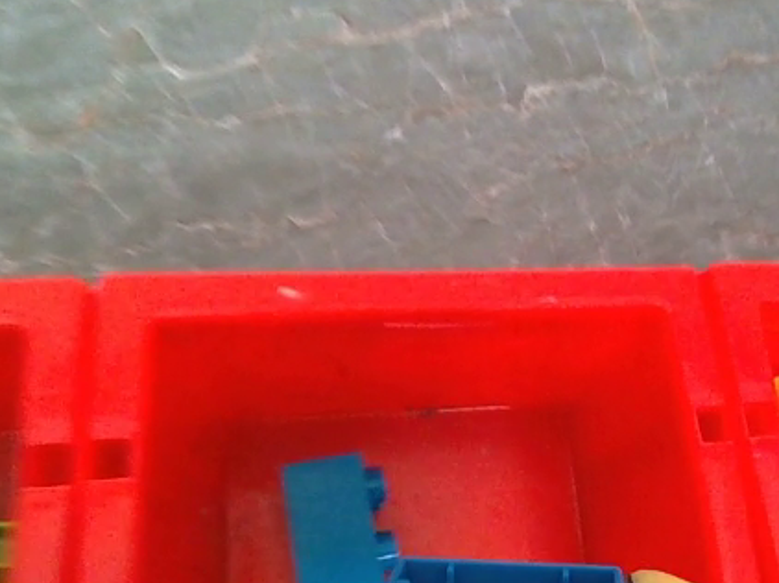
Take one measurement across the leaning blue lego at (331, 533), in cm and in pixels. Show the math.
Actual span ≈ 2.0 cm
Edge pixels: (291, 539), (377, 528)
Apparent span = sqrt((377 - 291)^2 + (539 - 528)^2) = 87 px
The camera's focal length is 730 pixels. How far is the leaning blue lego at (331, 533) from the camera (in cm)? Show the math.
Distance from the camera = focal length * actual span / apparent span = 730 * 2.0 / 87 = 16.8 cm
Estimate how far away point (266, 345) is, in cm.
14.7
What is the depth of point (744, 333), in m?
0.151
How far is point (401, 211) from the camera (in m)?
0.234
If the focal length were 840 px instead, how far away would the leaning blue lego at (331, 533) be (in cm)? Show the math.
Distance from the camera = focal length * actual span / apparent span = 840 * 2.0 / 87 = 19.3 cm
